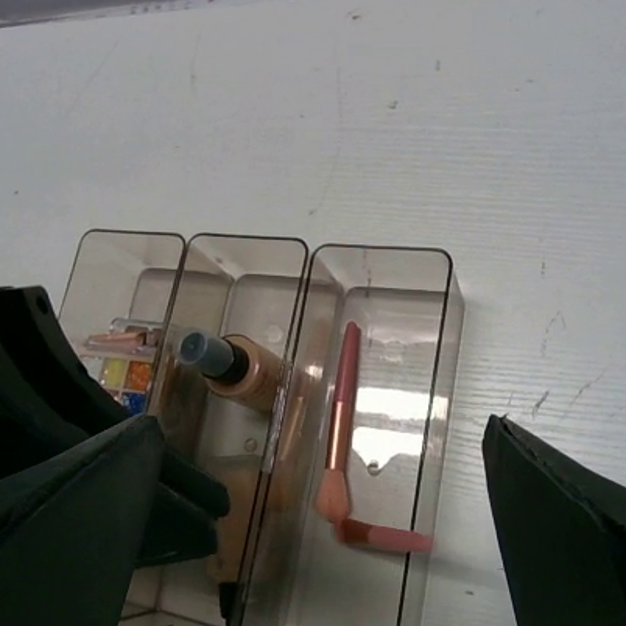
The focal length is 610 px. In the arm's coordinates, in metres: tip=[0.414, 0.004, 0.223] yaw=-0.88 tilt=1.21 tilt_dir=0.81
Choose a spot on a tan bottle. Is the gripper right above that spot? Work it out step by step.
Tan bottle: pixel (242, 371)
Going straight down, the gripper lands at: (442, 500)
Error right in the image ~ -0.096 m
Error up in the image ~ 0.064 m
Image right, in the arm's axes = (cos(yaw), sin(yaw)) = (cos(-0.88), sin(-0.88)) = (0.637, -0.771)
Image up, in the arm's axes = (-sin(yaw), cos(yaw)) = (0.771, 0.637)
Move = error right * image right + error up * image up = -0.096 * (0.637, -0.771) + 0.064 * (0.771, 0.637) = (-0.012, 0.115) m
New position = tip + move = (0.414, 0.004) + (-0.012, 0.115) = (0.402, 0.119) m
Distance to move = sqrt((-0.012)**2 + 0.115**2) = 0.116 m
Lined up (within 0.02 m)? 0.116 >= 0.02, so no
